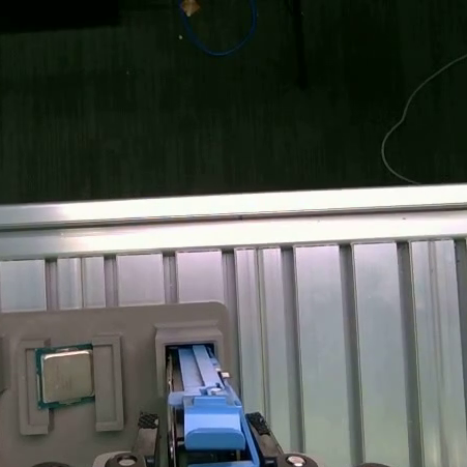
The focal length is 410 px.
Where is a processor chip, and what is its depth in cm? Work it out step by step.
Position in the image: (64, 367)
Endpoints: (63, 347), (66, 405)
Apparent size = √((66 - 63)² + (405 - 347)²) = 58 px
Physical size ≈ 3.6 cm
Distance from the camera = focal length · physical size / apparent size = 410 · 3.6 / 58 = 25.4 cm
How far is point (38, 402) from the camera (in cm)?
25.4
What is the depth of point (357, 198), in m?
0.275
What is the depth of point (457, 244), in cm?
27.6
